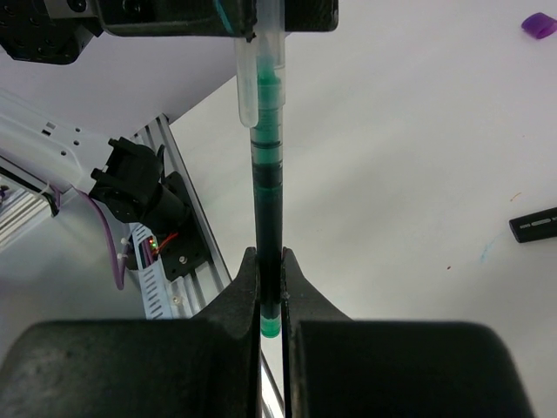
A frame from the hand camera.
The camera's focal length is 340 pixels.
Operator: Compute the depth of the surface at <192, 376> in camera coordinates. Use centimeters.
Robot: It's 3.3 centimeters away.
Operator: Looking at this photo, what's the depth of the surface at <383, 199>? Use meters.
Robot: 0.394 meters or so.
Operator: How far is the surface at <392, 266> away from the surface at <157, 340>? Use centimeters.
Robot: Somewhere around 34.5 centimeters.
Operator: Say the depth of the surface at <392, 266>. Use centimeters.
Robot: I'd estimate 35.0 centimeters.
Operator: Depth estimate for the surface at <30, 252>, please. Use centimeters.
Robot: 67.6 centimeters, roughly.
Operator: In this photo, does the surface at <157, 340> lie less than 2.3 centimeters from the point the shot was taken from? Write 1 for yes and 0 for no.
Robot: 0
